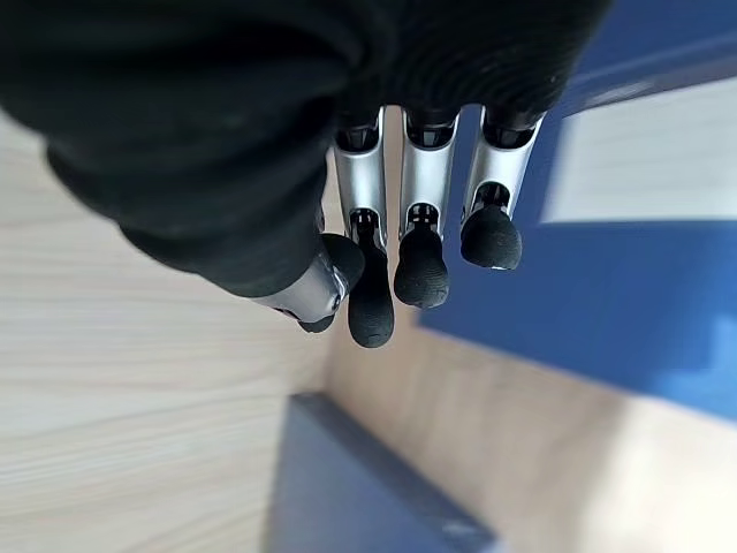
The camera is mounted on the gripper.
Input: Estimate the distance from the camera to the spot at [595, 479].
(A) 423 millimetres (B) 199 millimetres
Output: (B)
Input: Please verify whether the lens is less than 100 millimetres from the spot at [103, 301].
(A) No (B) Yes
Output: (A)
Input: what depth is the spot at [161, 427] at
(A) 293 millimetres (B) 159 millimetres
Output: (A)
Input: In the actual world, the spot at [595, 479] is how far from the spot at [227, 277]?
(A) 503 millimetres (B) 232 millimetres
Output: (B)
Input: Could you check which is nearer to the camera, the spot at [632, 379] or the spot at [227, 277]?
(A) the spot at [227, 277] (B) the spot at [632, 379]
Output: (A)
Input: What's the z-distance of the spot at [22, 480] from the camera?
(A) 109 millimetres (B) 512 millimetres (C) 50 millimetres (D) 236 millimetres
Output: (D)
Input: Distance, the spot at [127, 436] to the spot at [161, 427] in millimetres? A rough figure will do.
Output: 25 millimetres
